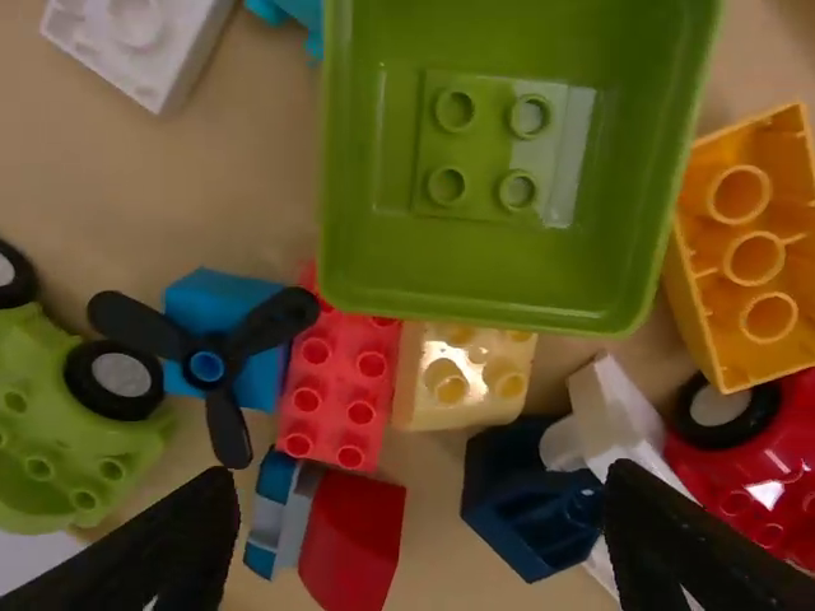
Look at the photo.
**Question:** Measured against the yellow studded block seen at (462, 376), does the orange block seen at (740, 260) sit left or right in the frame?
A. left B. right
**Answer:** B

**Question:** With respect to the picture, does the yellow studded block seen at (462, 376) head down or up to reach the orange block seen at (740, 260)?
A. down B. up
**Answer:** B

